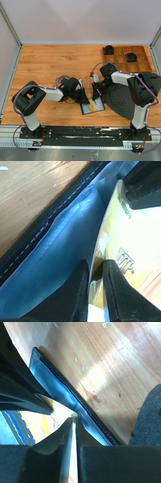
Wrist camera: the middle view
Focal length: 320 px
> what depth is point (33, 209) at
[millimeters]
It's 122 millimeters away.
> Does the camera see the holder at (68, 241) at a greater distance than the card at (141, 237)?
Nope
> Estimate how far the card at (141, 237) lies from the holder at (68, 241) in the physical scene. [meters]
They're about 0.053 meters apart.
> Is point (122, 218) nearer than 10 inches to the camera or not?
Yep
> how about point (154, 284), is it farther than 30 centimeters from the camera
Nope
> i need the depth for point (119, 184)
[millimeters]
Maybe 137 millimeters.
